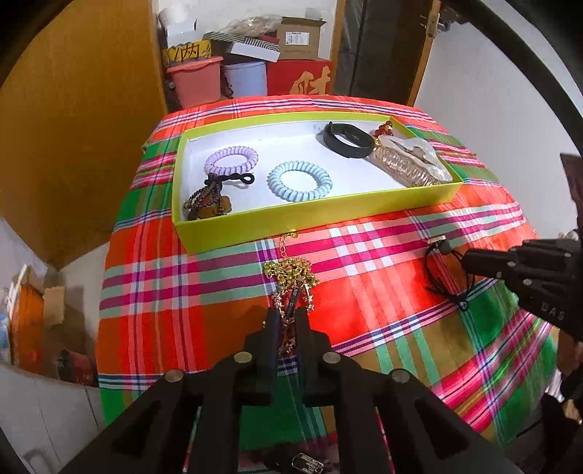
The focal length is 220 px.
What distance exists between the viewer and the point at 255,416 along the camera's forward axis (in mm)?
101

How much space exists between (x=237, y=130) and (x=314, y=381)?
251mm

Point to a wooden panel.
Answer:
(73, 109)

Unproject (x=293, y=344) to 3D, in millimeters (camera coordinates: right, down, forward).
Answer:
(3, 53, 126)

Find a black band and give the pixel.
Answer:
[346, 139]

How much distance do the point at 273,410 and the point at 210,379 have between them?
6.2cm

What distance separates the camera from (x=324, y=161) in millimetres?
221

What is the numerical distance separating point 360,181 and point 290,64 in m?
1.040

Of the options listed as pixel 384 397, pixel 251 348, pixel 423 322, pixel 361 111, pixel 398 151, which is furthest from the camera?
pixel 361 111

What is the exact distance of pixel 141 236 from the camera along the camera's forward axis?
0.160m

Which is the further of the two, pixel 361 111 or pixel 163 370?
pixel 361 111

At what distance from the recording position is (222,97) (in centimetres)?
77.2

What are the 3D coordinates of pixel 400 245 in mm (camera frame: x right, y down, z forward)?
(92, -8, 169)

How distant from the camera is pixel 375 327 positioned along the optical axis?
5.22 inches

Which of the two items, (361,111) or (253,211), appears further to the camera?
(361,111)

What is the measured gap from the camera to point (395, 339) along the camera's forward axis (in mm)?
128

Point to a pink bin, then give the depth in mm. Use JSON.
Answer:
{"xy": [195, 84], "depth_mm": 615}

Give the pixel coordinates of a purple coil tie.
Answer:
[230,160]

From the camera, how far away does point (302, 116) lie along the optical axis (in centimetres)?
23.4

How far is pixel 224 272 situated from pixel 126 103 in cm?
64.2

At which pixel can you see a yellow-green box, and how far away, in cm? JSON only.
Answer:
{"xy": [313, 213], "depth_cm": 15.7}

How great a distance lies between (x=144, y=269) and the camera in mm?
144

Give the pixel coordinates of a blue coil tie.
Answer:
[300,181]
